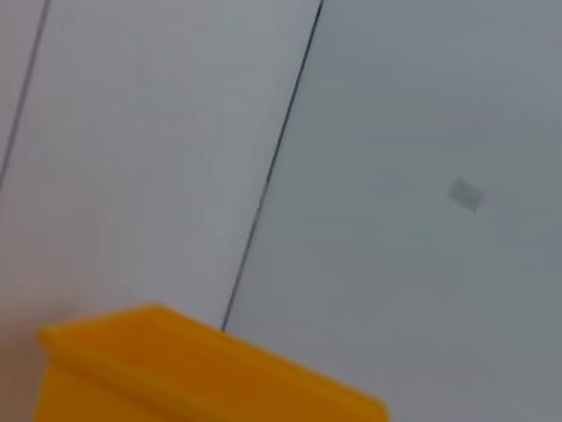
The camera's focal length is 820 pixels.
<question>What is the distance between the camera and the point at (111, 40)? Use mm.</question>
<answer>536 millimeters.</answer>
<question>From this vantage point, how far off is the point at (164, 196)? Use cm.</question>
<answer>67 centimeters.</answer>
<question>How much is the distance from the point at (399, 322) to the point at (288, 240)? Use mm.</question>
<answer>139 millimeters.</answer>
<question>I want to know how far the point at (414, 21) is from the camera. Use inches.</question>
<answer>32 inches.</answer>
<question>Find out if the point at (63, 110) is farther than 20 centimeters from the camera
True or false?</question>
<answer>True.</answer>
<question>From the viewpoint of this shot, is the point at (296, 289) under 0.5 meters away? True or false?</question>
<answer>False.</answer>
